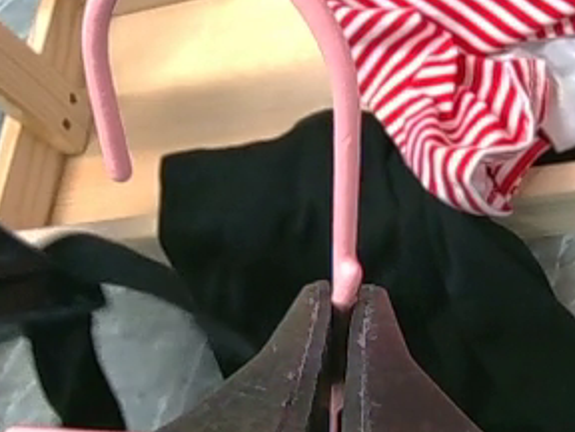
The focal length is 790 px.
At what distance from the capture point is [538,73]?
370mm

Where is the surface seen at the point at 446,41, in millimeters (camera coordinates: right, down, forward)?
(78, -86, 378)

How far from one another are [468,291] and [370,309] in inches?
9.84

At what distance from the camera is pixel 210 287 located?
0.446 meters

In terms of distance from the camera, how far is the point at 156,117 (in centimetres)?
57.1

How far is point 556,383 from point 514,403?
2.2 centimetres

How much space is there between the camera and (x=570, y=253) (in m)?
0.404

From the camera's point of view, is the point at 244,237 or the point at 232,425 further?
the point at 244,237

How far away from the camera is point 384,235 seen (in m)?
0.390

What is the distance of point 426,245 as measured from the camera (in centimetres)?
37.8

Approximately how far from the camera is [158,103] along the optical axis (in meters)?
0.576

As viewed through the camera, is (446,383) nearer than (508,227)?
Yes

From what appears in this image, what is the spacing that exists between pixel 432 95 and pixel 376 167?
0.160 feet

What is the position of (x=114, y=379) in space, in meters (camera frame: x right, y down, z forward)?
(-0.105, 0.101, 0.499)

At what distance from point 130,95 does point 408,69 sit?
270mm

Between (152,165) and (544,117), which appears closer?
(544,117)

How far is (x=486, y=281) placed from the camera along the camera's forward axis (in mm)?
363

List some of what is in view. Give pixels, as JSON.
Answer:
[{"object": "pink hanger", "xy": [348, 135]}]
